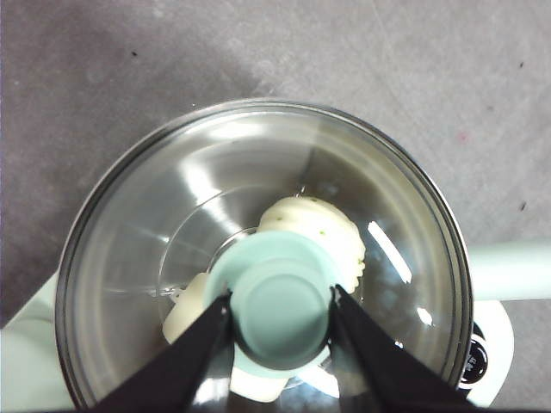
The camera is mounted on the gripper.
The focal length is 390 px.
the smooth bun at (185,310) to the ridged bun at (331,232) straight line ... 76 mm.
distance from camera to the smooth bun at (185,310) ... 180 mm.
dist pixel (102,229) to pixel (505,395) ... 327 mm.
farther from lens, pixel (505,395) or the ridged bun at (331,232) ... Pixel (505,395).
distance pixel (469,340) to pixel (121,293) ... 139 mm.
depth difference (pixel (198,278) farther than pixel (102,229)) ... 36 mm.
